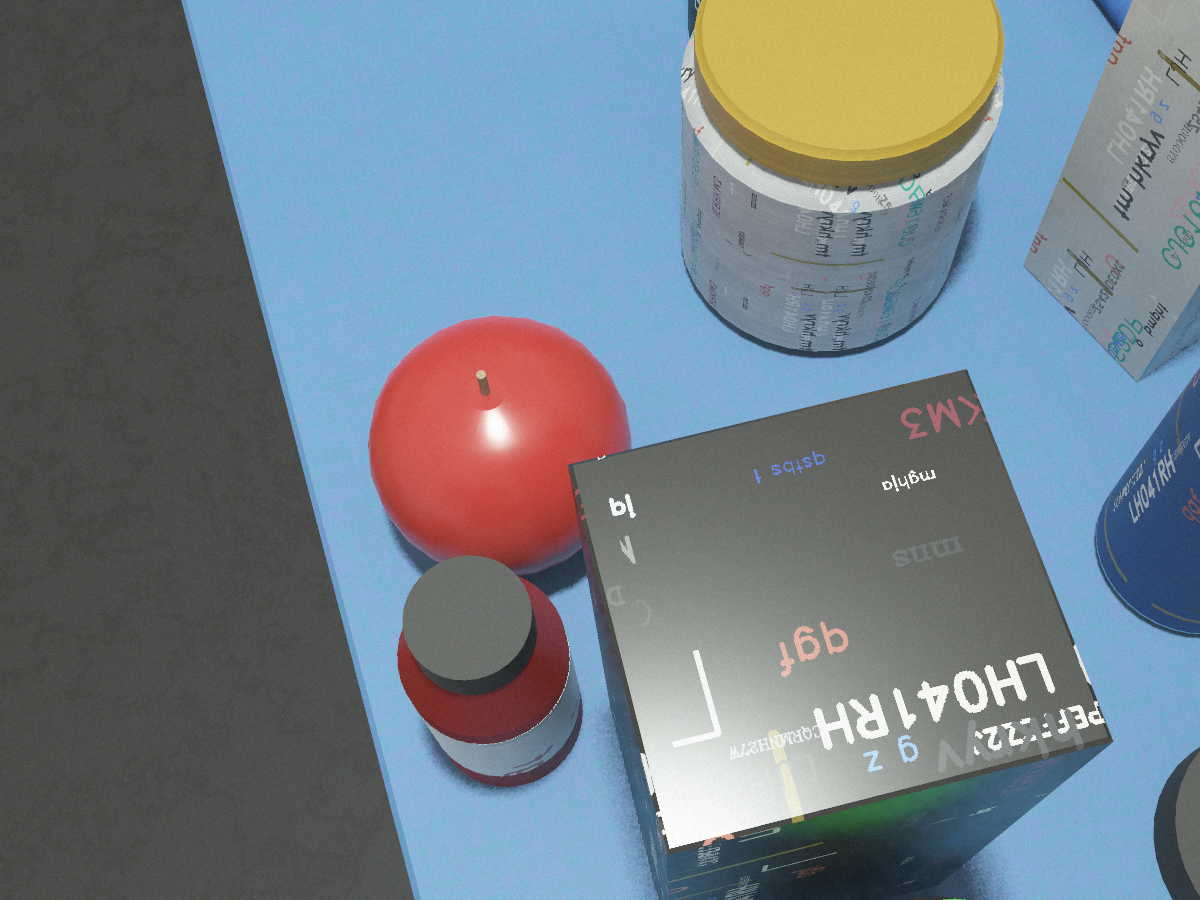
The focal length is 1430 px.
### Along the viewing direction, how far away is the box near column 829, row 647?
23.8 cm

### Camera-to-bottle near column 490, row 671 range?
32.4 cm

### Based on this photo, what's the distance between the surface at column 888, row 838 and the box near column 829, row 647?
5.6 cm

